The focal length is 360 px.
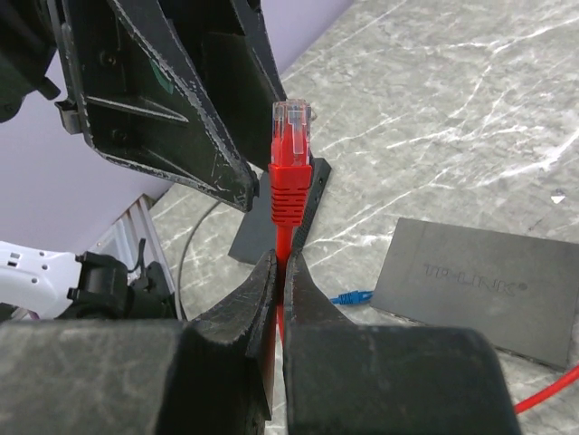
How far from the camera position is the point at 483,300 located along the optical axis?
30.2 cm

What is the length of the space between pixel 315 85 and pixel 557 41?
336mm

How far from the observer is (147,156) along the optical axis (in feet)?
0.492

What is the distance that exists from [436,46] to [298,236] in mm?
336

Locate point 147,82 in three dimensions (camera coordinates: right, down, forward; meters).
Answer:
(-0.057, -0.051, 0.137)

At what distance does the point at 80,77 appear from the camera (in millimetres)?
134

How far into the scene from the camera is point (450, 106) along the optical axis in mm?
442

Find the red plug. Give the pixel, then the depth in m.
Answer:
[291, 154], 0.121 m

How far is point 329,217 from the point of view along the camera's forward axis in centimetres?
46.0

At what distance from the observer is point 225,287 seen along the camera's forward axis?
0.497m

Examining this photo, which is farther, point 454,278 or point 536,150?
point 536,150

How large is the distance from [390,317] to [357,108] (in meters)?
0.310

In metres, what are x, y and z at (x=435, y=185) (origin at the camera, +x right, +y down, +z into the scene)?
(0.158, -0.034, 0.403)

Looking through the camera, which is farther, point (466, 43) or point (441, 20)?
point (441, 20)

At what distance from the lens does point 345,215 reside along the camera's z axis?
449 millimetres

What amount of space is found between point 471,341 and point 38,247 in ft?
2.767

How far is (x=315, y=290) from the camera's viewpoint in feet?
0.326

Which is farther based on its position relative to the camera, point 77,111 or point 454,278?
point 454,278
